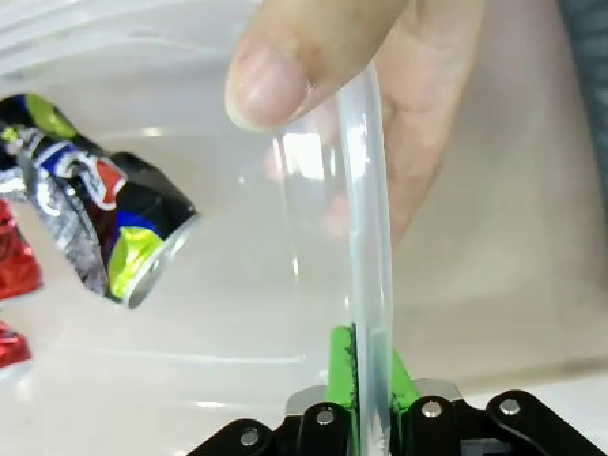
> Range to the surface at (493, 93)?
13 in
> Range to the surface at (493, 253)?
15 in
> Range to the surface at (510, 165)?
14 in
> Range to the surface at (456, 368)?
16 in
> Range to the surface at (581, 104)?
13 in
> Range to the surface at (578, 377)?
16 in
